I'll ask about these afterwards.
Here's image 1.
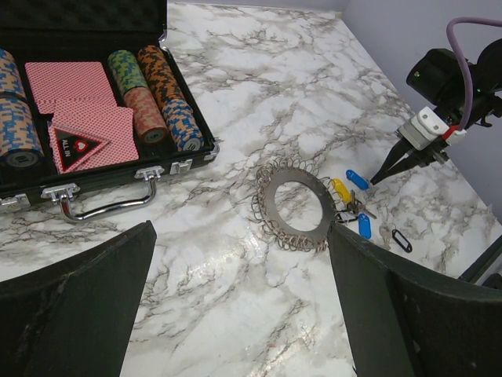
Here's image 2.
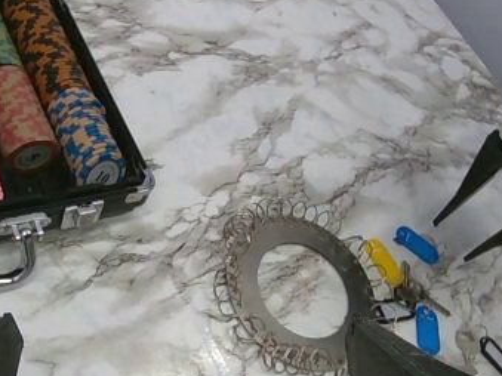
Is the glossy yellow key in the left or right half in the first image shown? Right
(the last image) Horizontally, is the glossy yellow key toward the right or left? Right
